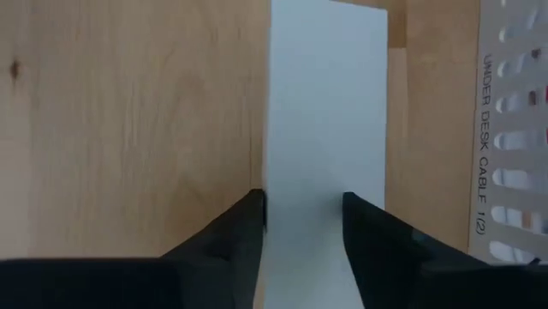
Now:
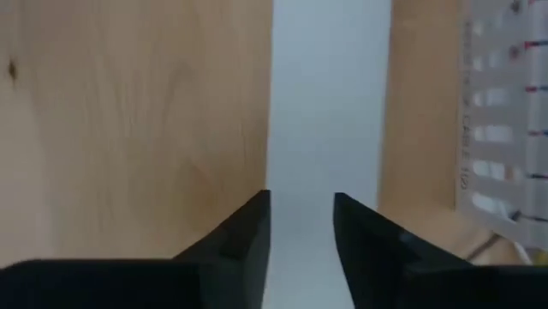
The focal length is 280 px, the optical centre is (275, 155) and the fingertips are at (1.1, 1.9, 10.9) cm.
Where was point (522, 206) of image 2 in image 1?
[541, 255]
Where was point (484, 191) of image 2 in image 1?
[501, 239]
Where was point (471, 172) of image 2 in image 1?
[488, 217]
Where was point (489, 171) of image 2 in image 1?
[506, 216]
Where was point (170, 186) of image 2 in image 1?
[163, 200]
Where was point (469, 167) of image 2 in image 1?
[486, 212]
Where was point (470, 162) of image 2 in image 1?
[487, 207]
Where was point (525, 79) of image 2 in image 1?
out of view
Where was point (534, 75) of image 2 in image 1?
out of view
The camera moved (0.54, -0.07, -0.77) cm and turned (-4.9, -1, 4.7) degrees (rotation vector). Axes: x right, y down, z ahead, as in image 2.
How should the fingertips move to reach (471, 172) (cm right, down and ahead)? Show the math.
Match in image 1: (488, 217)
Lens distortion: small
Without the rotation = (488, 217) rotated by (4.9, 1, -4.7) degrees = (496, 175)
Disparity in x = 496 - 471 = 25 px
Pixels from centre = 496 - 275 = 221 px
Depth = (focal length * move right - pixels from centre * move ahead) / disparity = (280 * 0.54 - 221 * (-0.77)) / 25 = (151.2 - (-170.17)) / 25 = 321.37 / 25 = 12.9 cm
Right of the camera = (x - centre x) * depth / focal length = (471 - 275) * 12.9 / 280 = 9.0 cm
Down from the camera = (y - centre y) * depth / focal length = (172 - 155) * 12.9 / 280 = 0.8 cm
Offset = (right, down, depth) - fingertips = (9.0, 0.8, 12.9) - (1.1, 1.9, 10.9) = (7.9, -1.1, 2.0) cm
Between the fingers? no
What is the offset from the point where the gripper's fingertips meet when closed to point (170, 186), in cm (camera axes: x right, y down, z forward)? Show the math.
Match in image 1: (163, 200)
Lens distortion: small
Without the rotation = (163, 200) rotated by (4.9, 1, -4.7) degrees = (173, 184)
Disparity in x = 173 - 170 = 3 px, too small to triangulate
Depth by eye: about 13.7 cm
Right of the camera = (x - centre x) * depth / focal length = (170 - 275) * 13.7 / 280 = -5.1 cm
Down from the camera = (y - centre y) * depth / focal length = (186 - 155) * 13.7 / 280 = 1.5 cm
Offset = (right, down, depth) - fingertips = (-5.1, 1.5, 13.7) - (1.1, 1.9, 10.9) = (-6.2, -0.4, 2.8) cm
Between the fingers? no
